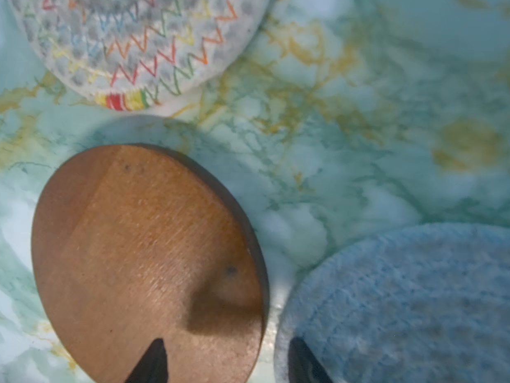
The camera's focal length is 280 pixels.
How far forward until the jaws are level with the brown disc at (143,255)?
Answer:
0.8 inches
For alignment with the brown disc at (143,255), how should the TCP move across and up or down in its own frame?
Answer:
Left: 1.2 inches and up: 0.9 inches
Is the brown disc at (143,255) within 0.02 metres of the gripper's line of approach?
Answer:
Nope
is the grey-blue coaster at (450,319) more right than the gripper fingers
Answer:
Yep
